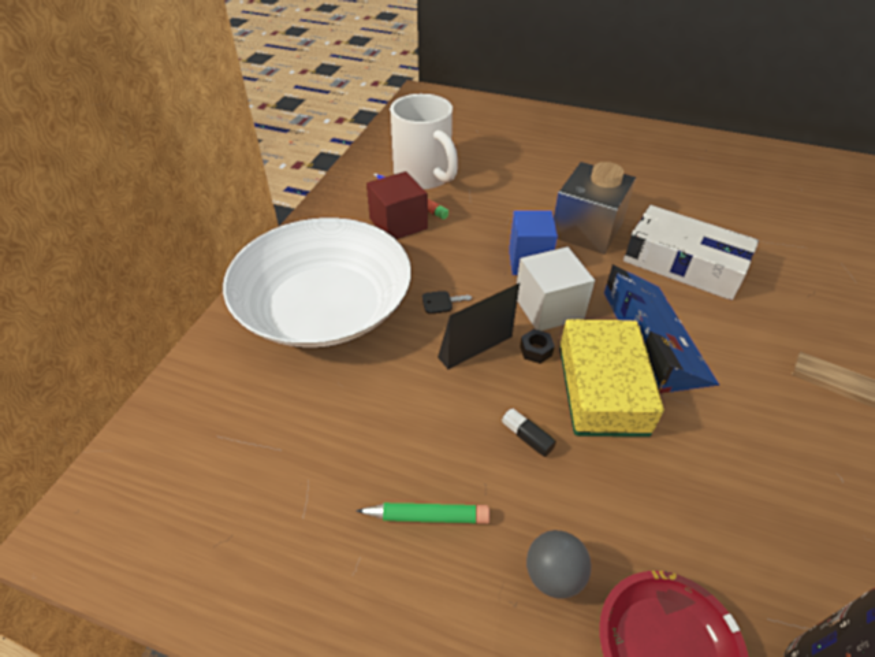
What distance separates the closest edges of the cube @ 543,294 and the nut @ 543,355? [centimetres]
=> 1.1
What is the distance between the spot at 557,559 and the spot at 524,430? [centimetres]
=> 10.9
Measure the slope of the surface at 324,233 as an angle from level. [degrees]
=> 53
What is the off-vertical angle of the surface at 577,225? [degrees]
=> 0
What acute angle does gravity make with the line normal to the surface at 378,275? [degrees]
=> 41
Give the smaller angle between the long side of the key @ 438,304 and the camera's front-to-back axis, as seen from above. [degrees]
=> 79
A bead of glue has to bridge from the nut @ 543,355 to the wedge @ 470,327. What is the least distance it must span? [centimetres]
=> 1.2
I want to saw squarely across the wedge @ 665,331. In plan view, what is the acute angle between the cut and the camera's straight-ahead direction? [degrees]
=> 81
